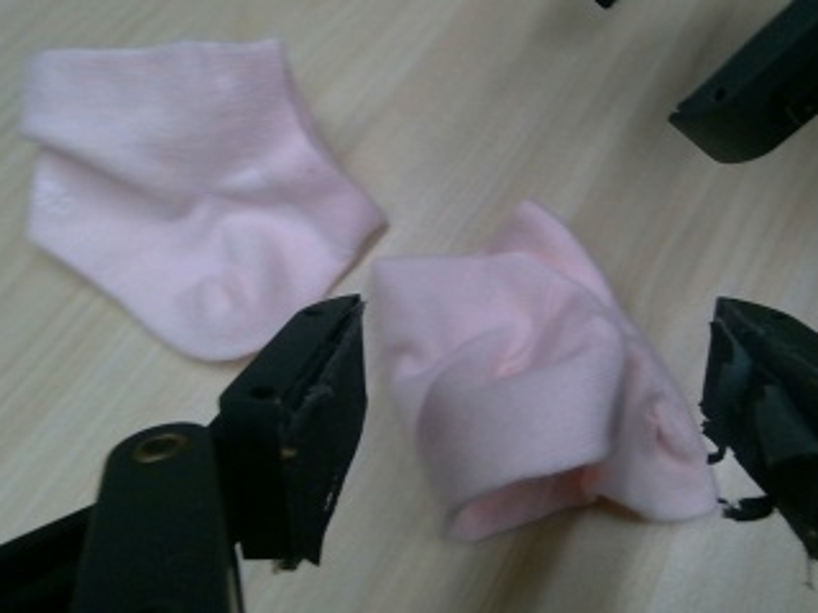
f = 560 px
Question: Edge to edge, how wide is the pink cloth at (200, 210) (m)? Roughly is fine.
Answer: 0.10 metres.

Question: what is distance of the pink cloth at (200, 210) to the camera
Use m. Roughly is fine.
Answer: 0.17 metres.

